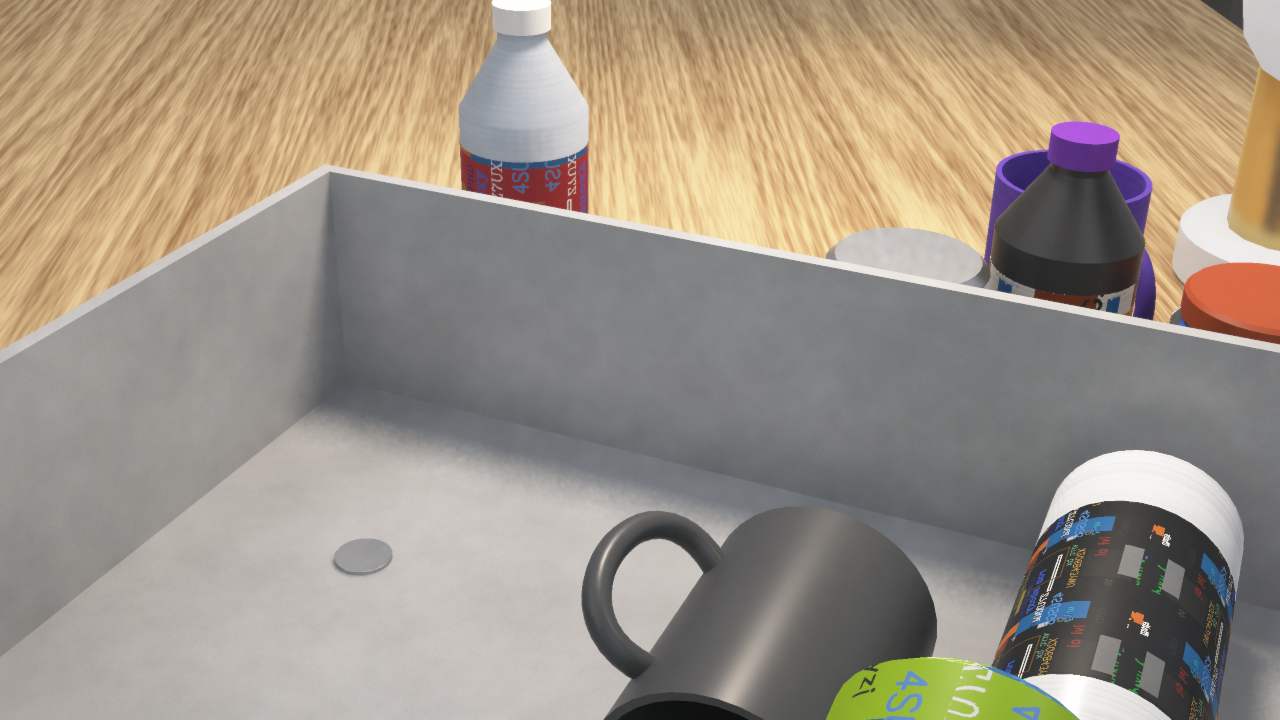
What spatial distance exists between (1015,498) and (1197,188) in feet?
1.61

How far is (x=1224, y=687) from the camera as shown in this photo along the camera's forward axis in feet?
1.97

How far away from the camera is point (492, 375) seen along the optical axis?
0.76 m

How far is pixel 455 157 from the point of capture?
1.10 meters

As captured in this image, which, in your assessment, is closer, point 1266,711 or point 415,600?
point 1266,711

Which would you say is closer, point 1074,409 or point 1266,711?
point 1266,711

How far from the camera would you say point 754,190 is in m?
1.05

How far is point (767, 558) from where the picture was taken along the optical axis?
1.723 ft

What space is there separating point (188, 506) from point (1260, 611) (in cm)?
46.8

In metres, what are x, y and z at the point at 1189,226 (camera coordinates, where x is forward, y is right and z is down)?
(0.923, 0.330, -0.080)

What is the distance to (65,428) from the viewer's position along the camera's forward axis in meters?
0.61

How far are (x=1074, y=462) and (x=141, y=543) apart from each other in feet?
1.32

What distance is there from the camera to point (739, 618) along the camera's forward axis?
494 millimetres

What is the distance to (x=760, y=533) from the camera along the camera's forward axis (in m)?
0.54

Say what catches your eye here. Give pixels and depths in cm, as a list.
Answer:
- mug (762, 616): 49.4 cm

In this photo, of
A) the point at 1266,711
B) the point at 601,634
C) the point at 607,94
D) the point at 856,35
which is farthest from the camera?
the point at 856,35

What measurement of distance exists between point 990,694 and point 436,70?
0.98 m

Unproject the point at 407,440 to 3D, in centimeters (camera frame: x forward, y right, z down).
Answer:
(75.2, -11.4, 3.9)
